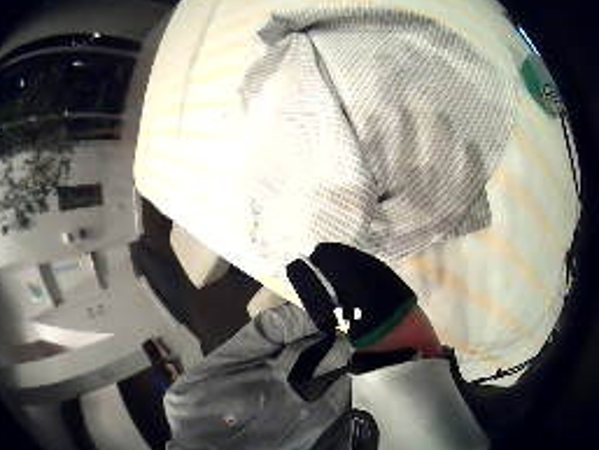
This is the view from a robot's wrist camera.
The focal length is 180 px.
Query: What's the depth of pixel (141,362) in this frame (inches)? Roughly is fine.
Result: 60 inches
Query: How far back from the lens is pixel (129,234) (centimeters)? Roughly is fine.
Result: 219 centimeters
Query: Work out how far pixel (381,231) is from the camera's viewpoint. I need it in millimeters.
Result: 171 millimeters
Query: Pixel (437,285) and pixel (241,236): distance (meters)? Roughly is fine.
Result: 0.28 meters
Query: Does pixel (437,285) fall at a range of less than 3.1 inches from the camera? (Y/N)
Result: N
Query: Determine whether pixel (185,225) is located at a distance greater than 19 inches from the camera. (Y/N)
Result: N
